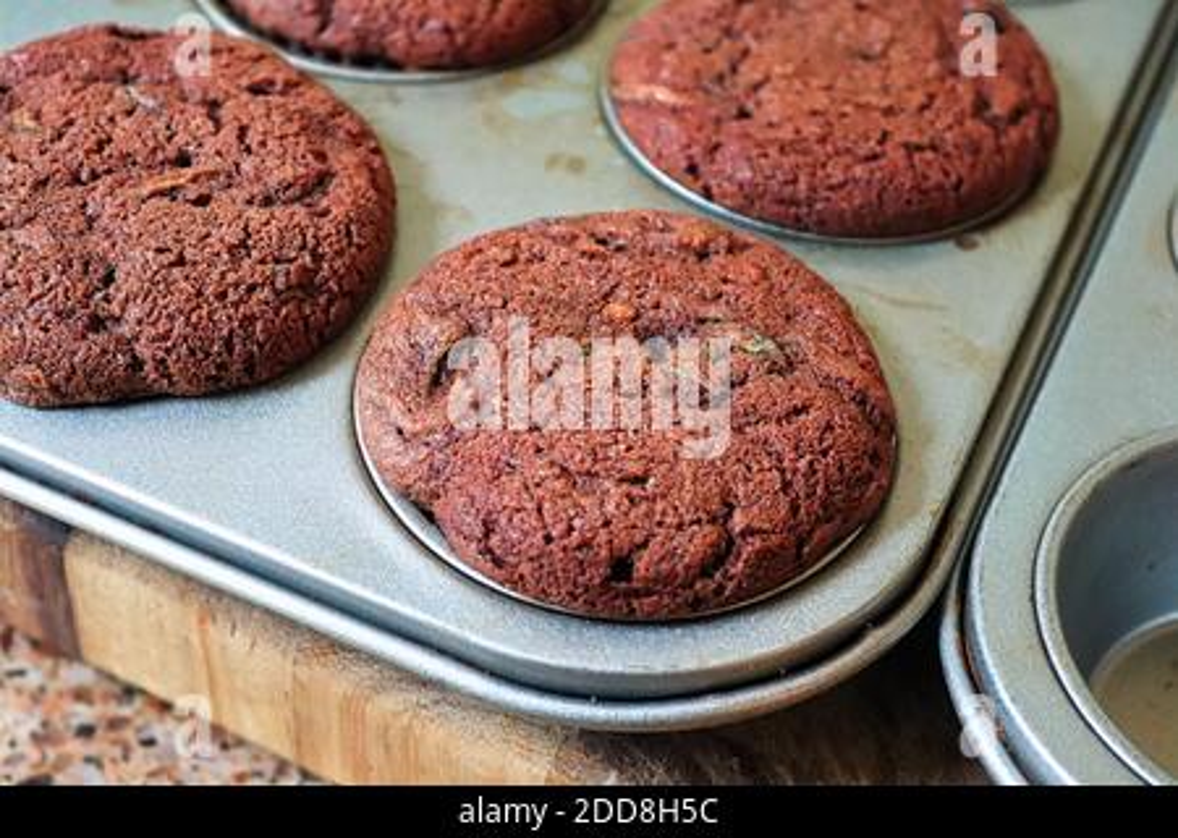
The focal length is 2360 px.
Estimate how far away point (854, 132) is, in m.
0.371
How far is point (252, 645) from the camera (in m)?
0.337
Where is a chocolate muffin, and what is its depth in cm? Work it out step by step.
Location: (613, 464)
Opposite edges: (362, 381), (891, 449)
Span in the image = √((891 - 362)² + (449 - 381)²) = 533 px
True span ≈ 7.4 cm
Depth = focal length × true span / span in the image = 2360 × 7.4 / 533 = 32.8 cm
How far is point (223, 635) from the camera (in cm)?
33.9
